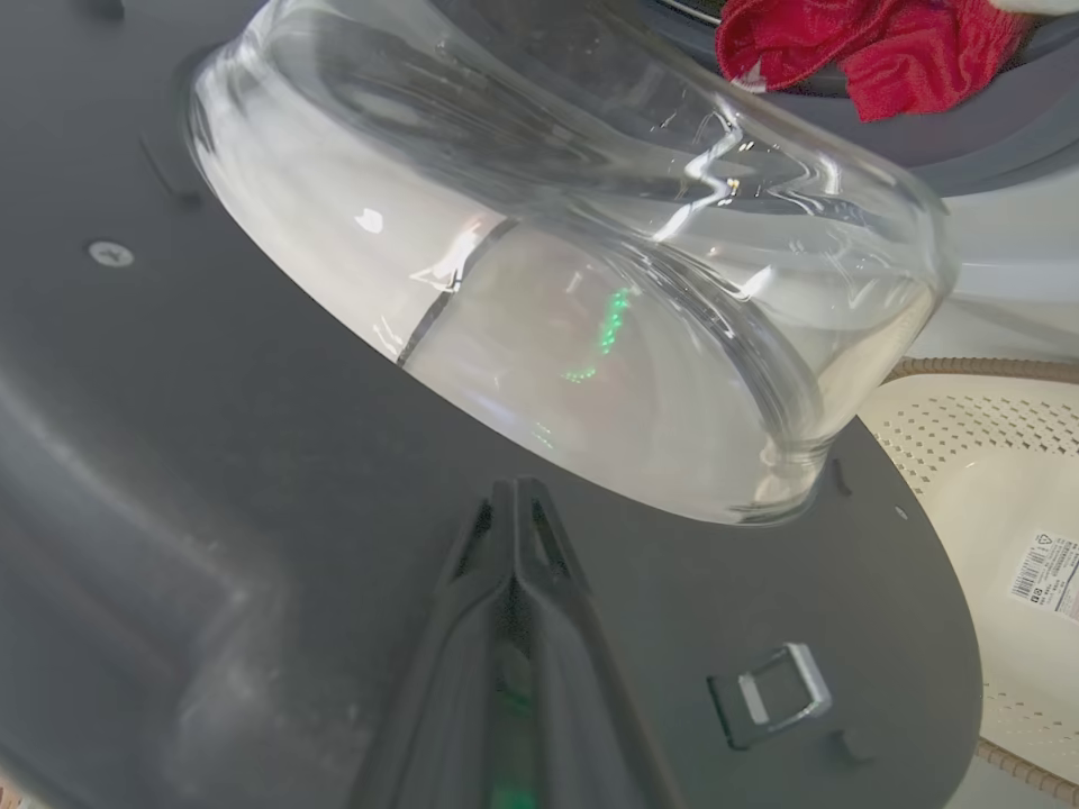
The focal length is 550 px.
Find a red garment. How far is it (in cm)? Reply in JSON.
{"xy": [922, 52], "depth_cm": 24.3}
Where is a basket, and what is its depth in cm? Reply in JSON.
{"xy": [1061, 462], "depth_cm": 38.7}
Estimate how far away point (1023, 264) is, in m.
0.268
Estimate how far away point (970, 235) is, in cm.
26.9
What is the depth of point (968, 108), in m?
0.232
